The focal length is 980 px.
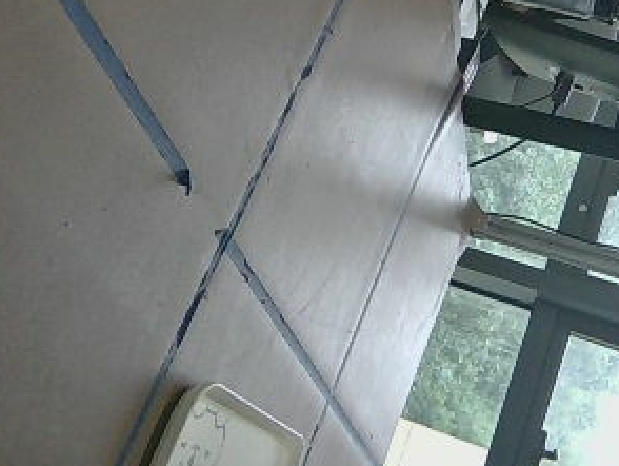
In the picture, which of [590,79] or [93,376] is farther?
[590,79]

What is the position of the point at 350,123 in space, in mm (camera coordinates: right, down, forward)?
(34, -92, 816)

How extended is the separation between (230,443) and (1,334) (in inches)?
13.70

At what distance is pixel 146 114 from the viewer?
0.505 m

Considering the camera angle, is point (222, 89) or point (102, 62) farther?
point (222, 89)

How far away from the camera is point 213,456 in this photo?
74.0 cm

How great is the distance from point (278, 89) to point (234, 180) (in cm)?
7.3

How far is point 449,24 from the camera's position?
1.031 m

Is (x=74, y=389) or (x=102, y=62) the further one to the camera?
(x=74, y=389)

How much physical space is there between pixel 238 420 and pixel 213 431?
0.145ft

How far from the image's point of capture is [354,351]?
1047 millimetres

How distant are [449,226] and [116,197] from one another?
883 mm

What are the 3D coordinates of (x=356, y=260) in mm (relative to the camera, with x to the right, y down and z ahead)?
(46, 26, 955)

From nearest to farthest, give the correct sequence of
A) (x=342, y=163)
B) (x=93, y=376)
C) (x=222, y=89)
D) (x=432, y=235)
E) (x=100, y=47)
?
(x=100, y=47)
(x=93, y=376)
(x=222, y=89)
(x=342, y=163)
(x=432, y=235)

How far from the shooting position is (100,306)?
0.520 meters

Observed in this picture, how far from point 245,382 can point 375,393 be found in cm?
46.4

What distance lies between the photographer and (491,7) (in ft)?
3.376

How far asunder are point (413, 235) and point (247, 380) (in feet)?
1.434

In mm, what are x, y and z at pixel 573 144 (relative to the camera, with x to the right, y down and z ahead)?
(342, -114, 1253)

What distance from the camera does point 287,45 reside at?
645 mm

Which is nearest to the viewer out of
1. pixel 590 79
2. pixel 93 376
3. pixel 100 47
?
pixel 100 47

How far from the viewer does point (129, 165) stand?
0.505 m

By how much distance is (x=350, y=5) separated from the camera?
2.407 ft
